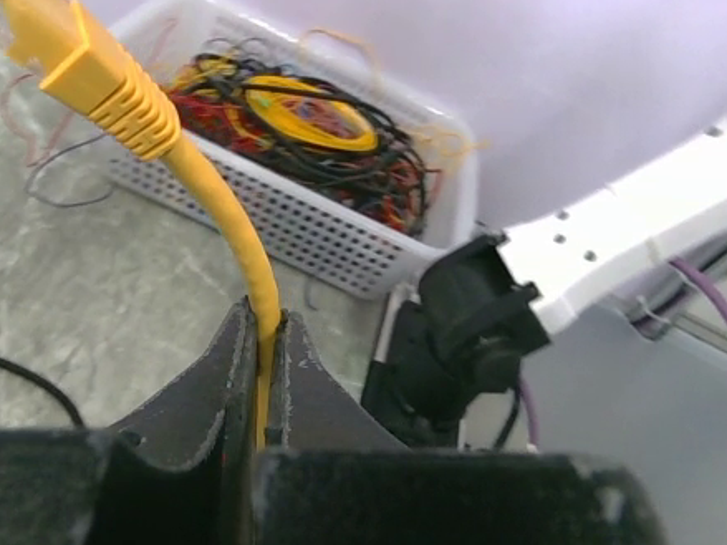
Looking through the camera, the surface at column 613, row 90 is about 0.657 m away.
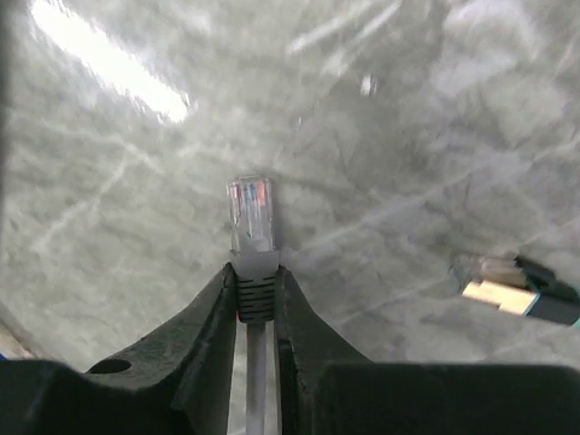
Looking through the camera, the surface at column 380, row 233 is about 0.145 m away.
